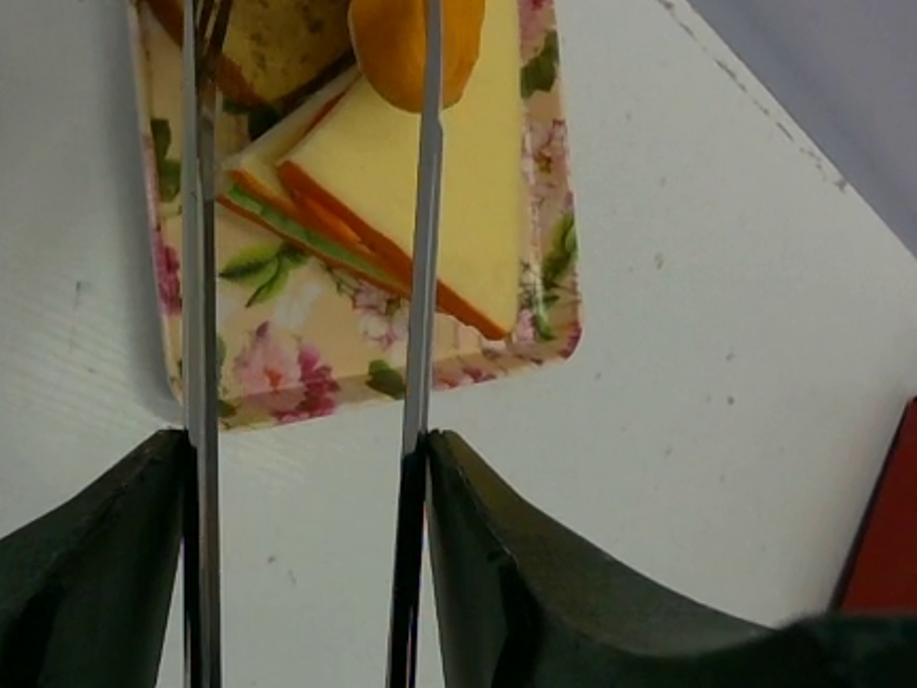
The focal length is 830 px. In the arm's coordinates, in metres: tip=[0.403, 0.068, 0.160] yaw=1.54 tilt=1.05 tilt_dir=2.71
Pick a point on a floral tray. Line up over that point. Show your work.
Floral tray: pixel (310, 335)
Going straight down, the gripper lands at: (75, 407)
Offset right in the image ≈ 0.088 m
Offset up in the image ≈ 0.026 m
Image right, in the arm's axes = (cos(yaw), sin(yaw)) = (cos(1.54), sin(1.54)) = (0.031, 1.000)
Image up, in the arm's axes = (-sin(yaw), cos(yaw)) = (-1.000, 0.031)
Move = offset right · image right + offset up · image up = 0.088 · (0.031, 1.000) + 0.026 · (-1.000, 0.031) = (-0.023, 0.089) m
New position = tip + move = (0.403, 0.068) + (-0.023, 0.089) = (0.380, 0.157) m
Distance to move = √((-0.023)² + 0.089²) = 0.092 m
Lined up before the move (within 0.02 m)? 0.092 ≥ 0.02, so no
